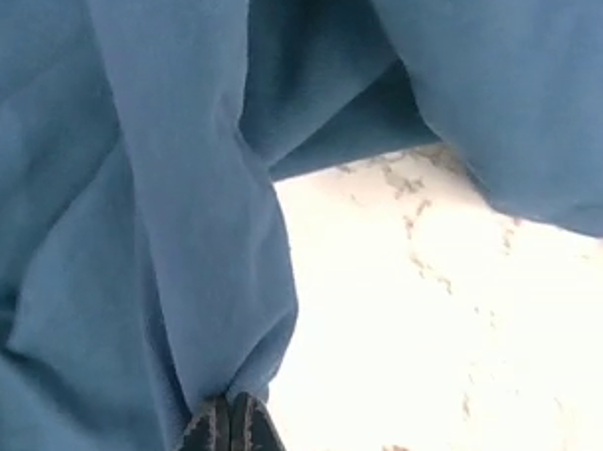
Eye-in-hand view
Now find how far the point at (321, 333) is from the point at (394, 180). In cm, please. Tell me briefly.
Approximately 4 cm.
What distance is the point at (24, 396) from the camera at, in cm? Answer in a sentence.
I'd say 20 cm.
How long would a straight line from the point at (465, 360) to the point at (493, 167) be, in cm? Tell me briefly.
Estimated: 5 cm.
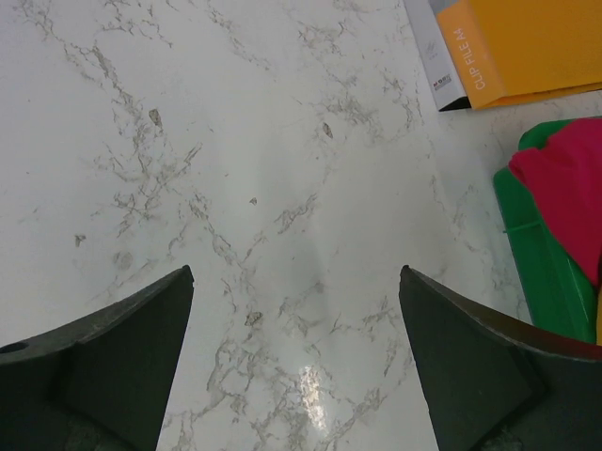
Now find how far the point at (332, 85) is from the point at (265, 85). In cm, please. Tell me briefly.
Approximately 5 cm.
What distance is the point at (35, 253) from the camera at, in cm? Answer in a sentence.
I'd say 24 cm.
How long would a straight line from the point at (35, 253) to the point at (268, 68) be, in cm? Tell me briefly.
Estimated: 21 cm.
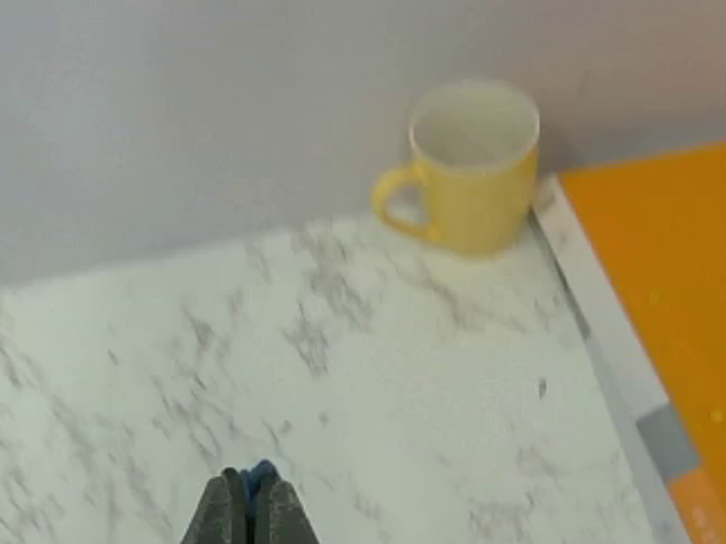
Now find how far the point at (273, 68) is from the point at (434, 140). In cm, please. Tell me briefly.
Approximately 12 cm.
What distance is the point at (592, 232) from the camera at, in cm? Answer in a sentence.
I'd say 60 cm.
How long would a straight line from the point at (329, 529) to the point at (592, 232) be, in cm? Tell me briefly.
Estimated: 26 cm.
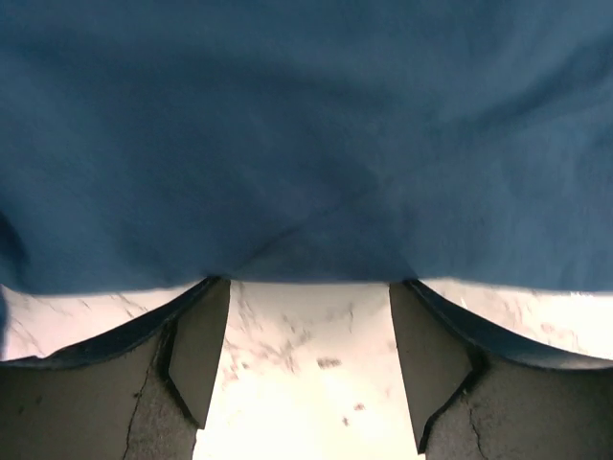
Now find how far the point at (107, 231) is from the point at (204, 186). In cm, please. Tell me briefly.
Approximately 4 cm.
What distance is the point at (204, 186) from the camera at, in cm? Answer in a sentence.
I'd say 13 cm.
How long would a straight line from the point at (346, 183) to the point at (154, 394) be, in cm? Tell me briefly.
Estimated: 9 cm.
